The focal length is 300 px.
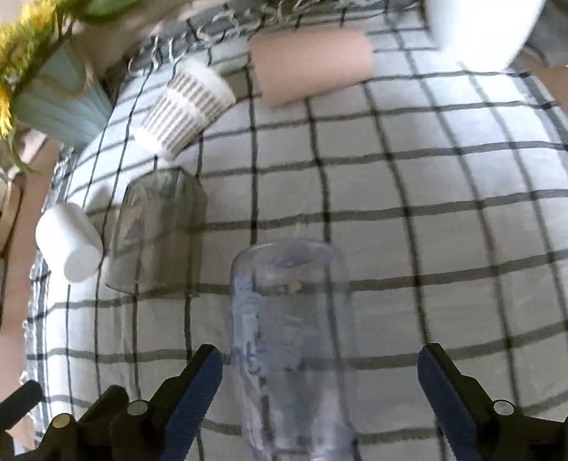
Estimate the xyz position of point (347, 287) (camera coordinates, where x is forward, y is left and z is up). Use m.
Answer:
(0.194, -0.042, -0.039)

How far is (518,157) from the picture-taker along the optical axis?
19.4cm

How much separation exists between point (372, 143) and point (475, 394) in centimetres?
21.2

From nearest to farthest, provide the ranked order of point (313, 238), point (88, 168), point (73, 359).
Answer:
point (313, 238), point (73, 359), point (88, 168)

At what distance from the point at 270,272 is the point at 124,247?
0.123 meters

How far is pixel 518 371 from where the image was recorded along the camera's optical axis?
0.135 m

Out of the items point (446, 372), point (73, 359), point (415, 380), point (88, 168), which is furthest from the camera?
point (88, 168)

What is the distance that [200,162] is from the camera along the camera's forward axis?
280mm

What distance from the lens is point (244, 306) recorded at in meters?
0.143

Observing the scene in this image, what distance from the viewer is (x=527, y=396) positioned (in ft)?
0.411

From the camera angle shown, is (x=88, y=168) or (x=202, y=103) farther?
(x=88, y=168)

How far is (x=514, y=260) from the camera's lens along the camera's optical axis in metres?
0.166

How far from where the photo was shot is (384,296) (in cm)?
18.5

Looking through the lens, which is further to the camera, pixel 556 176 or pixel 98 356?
pixel 98 356

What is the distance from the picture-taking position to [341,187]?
0.226 meters

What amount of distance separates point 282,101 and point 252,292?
193 mm

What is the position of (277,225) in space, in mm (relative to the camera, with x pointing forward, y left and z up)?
(228, 5, 4)

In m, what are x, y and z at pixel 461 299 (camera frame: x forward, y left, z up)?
(0.168, -0.118, -0.044)

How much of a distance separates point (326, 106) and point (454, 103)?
0.125 meters

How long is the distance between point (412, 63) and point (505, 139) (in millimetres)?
134

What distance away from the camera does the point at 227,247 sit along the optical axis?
0.232m

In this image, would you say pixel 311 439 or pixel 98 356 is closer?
pixel 311 439

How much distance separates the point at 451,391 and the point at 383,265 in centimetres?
12.7
